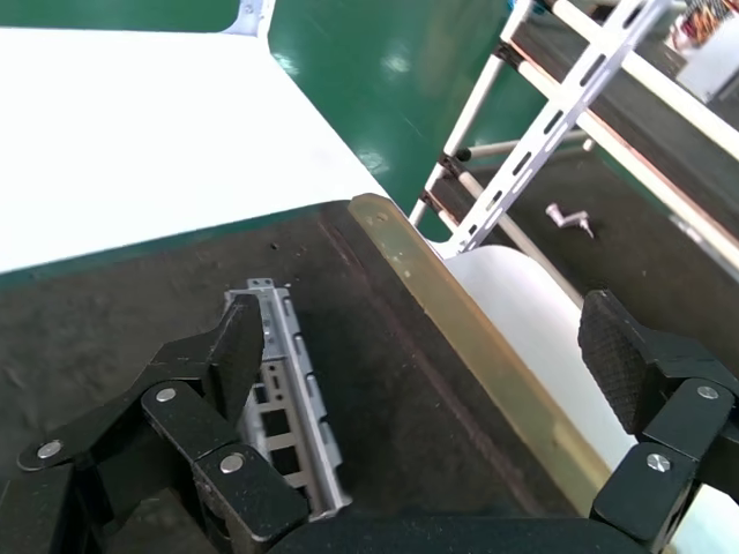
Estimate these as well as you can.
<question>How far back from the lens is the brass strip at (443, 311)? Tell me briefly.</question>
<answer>I'd say 342 millimetres.</answer>
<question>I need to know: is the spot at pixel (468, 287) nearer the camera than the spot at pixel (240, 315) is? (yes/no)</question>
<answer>No</answer>
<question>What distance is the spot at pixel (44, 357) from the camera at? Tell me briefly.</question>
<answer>I'd estimate 250 millimetres.</answer>
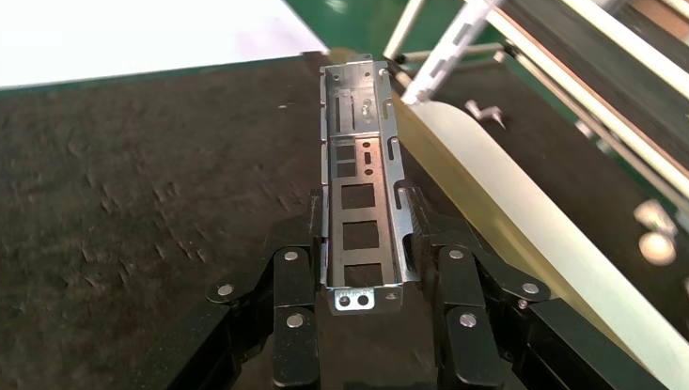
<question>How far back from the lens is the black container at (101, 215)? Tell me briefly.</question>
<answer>I'd say 217 millimetres.</answer>
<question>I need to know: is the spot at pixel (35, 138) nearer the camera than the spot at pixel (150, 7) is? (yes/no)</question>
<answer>Yes</answer>
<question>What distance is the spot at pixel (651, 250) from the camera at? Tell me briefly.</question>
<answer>I'd estimate 1133 millimetres.</answer>
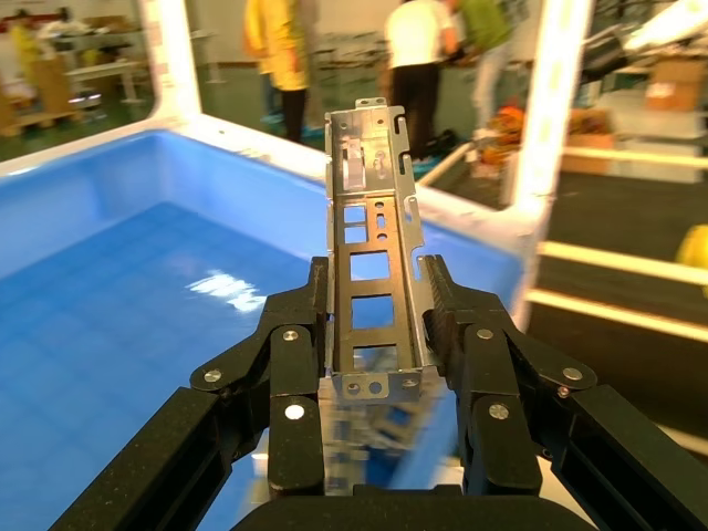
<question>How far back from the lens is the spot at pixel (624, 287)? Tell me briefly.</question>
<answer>I'd say 936 millimetres.</answer>
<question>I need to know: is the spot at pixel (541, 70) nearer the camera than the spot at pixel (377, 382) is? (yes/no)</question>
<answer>No</answer>
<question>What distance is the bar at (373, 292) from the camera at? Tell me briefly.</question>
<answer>I'd estimate 164 millimetres.</answer>
